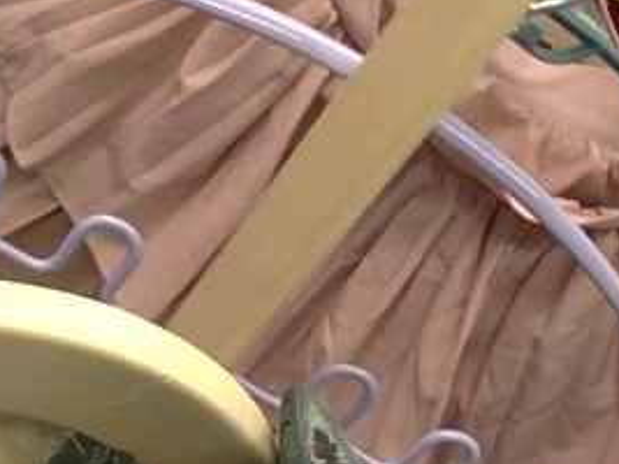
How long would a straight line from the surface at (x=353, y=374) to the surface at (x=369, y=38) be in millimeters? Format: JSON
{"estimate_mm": 163}
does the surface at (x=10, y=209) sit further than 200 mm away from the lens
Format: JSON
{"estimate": true}
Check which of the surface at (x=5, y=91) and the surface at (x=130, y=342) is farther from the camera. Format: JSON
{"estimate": "surface at (x=5, y=91)"}
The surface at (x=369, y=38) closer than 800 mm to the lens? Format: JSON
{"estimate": true}
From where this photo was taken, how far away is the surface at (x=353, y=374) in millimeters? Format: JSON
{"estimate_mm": 493}
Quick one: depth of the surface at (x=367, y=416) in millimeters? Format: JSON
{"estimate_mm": 505}
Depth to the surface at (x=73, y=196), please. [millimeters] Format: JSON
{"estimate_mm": 521}
